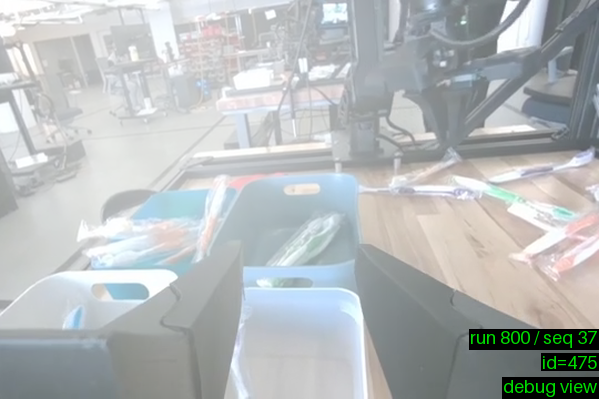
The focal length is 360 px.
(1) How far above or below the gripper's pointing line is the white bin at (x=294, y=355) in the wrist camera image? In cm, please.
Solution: down 17.0
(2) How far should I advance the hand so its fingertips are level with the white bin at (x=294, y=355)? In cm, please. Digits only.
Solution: 14.5
